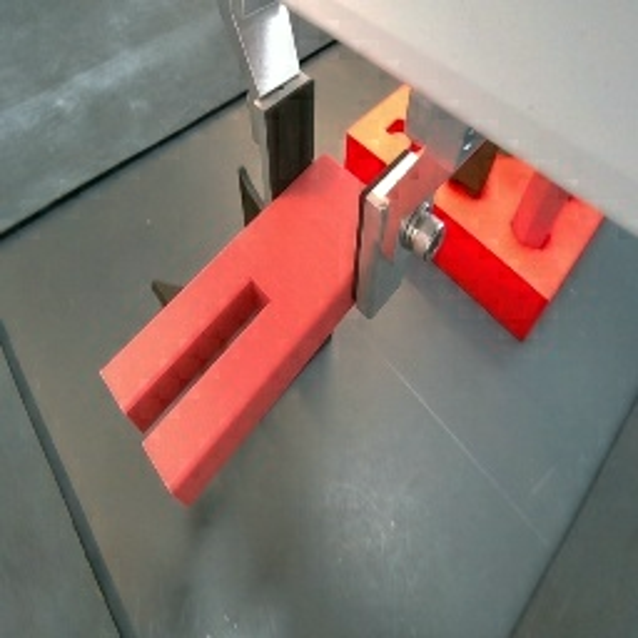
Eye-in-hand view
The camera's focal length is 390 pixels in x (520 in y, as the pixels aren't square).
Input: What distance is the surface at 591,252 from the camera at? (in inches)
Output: 16.1 inches
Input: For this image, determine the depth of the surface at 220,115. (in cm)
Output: 49.8 centimetres
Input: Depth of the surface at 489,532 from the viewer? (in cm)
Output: 28.7 centimetres
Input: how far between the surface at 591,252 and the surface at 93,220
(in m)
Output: 0.533 metres
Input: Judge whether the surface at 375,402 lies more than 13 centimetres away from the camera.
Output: yes
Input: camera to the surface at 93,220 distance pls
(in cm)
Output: 41.4 centimetres
